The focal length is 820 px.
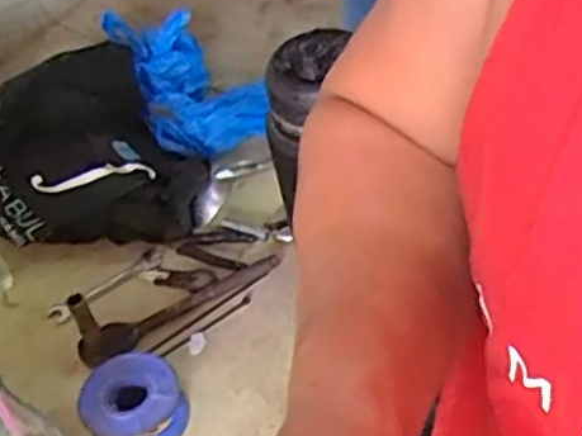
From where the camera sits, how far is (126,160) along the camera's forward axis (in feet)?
3.44

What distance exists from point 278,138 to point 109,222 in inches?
12.24

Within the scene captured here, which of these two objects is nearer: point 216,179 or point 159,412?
point 159,412

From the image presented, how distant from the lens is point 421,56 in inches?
14.38

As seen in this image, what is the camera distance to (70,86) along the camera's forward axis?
1.09m

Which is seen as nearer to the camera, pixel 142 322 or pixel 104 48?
pixel 142 322

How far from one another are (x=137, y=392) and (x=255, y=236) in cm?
26.9

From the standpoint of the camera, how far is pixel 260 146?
1.14 meters

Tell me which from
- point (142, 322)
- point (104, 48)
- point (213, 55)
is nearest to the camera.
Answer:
point (142, 322)

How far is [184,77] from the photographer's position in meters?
1.20

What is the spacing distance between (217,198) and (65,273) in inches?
8.08

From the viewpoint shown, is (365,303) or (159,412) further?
(159,412)

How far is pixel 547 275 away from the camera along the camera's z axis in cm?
26.3

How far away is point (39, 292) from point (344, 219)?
0.70 meters

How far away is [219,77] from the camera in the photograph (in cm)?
128.9

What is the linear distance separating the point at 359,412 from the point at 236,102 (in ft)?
3.01

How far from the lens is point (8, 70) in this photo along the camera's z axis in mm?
1375

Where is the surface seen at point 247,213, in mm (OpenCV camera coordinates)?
(-53, -4, 1038)

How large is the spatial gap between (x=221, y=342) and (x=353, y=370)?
2.115 feet

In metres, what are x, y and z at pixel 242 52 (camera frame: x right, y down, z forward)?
(-0.074, -0.258, 1.331)

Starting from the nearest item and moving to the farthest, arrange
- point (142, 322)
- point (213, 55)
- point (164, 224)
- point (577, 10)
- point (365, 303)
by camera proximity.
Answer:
point (577, 10) < point (365, 303) < point (142, 322) < point (164, 224) < point (213, 55)

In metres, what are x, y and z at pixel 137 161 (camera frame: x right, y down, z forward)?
(-0.190, -0.069, 1.050)

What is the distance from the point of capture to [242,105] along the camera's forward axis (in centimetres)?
114.7
